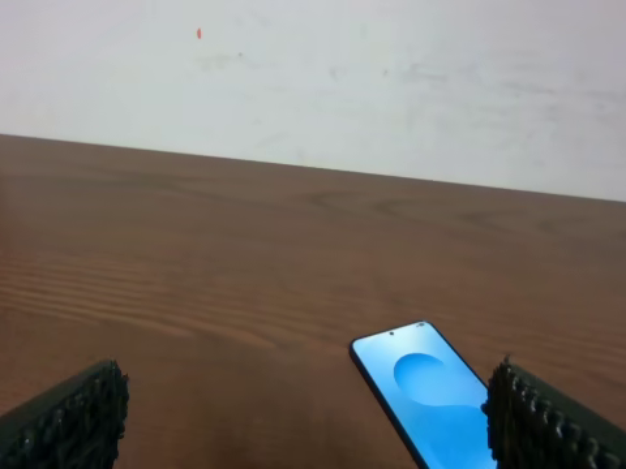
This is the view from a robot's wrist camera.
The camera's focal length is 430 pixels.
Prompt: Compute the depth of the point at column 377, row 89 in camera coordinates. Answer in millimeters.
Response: 553 mm

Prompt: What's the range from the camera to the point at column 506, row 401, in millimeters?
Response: 87 mm

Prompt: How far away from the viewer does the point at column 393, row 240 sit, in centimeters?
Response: 46.4 cm

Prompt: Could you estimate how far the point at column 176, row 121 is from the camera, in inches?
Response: 23.5 in

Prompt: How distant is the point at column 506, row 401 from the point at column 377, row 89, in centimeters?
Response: 51.9 cm

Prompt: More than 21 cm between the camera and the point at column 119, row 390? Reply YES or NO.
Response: NO

